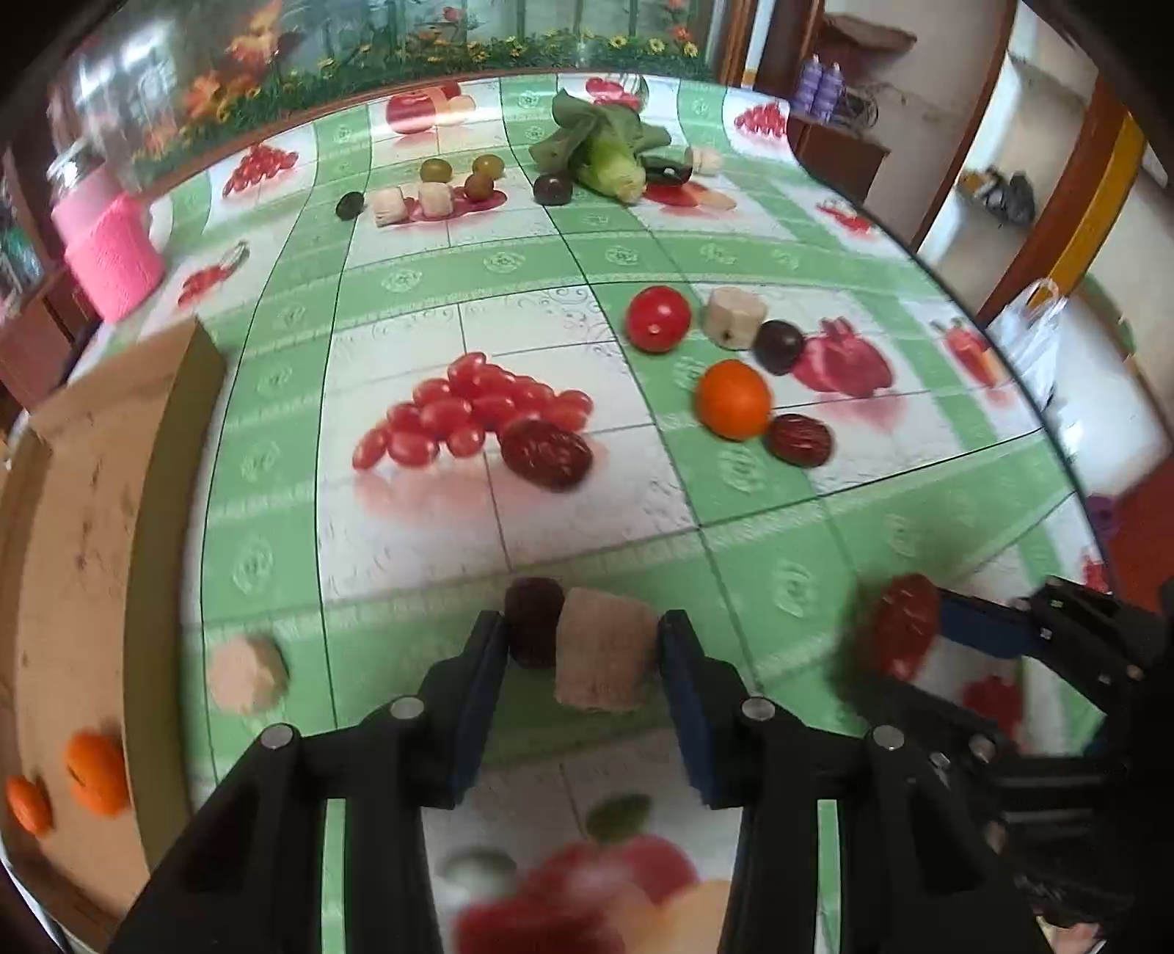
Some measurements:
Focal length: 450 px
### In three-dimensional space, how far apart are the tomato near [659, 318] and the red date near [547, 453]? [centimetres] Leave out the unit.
7.9

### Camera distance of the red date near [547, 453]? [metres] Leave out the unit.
0.147

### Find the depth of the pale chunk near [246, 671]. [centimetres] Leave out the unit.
10.4

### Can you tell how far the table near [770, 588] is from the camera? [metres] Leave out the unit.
0.148

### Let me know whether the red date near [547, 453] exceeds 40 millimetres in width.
Nope

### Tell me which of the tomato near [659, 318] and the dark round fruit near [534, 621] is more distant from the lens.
tomato

